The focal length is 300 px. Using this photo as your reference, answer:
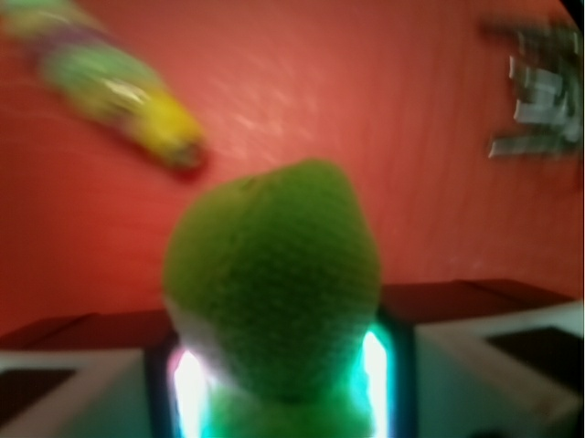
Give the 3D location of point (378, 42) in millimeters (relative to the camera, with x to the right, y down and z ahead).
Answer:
(28, -50, 80)

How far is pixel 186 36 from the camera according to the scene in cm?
7.6

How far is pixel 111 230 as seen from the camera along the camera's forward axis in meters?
0.08

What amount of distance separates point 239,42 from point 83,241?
6.7 centimetres

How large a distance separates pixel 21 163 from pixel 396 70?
10.4 cm

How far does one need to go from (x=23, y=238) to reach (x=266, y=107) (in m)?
0.07

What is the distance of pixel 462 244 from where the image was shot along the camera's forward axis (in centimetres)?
8.5

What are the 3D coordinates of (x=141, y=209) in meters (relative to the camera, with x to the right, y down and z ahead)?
(-0.036, -0.004, 0.078)

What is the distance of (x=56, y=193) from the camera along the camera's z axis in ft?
0.25

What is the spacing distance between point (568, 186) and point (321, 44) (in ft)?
0.29

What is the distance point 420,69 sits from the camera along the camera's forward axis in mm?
81

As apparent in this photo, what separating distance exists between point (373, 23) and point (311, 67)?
2.2cm

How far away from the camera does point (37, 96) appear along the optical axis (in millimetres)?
74

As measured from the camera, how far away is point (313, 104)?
80mm

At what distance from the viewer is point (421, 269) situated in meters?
0.09

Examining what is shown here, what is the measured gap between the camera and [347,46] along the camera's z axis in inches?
3.13

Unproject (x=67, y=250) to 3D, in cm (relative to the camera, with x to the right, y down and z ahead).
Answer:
(-5.6, 0.7, 7.7)

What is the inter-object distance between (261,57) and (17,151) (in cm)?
7.0
